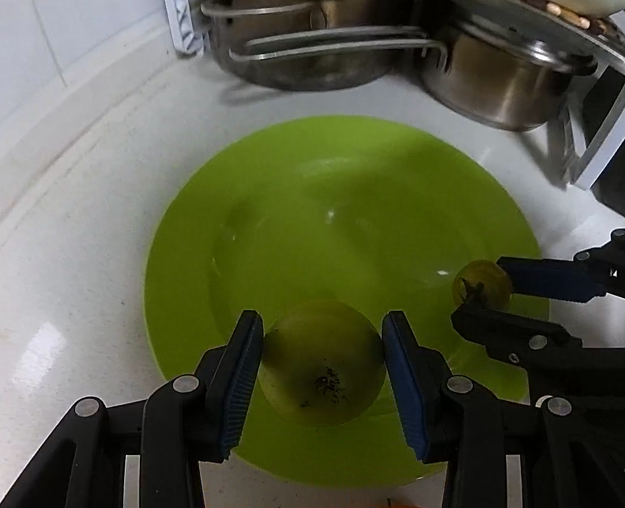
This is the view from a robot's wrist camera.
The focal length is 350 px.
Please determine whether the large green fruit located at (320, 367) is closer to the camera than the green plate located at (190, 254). Yes
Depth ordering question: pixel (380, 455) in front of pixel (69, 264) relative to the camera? Yes
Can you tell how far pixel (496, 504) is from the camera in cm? 4.2
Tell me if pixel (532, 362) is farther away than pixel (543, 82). No
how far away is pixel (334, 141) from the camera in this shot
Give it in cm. 22.3
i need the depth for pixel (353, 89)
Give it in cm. 28.1
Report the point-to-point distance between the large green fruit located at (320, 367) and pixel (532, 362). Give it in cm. 7.0
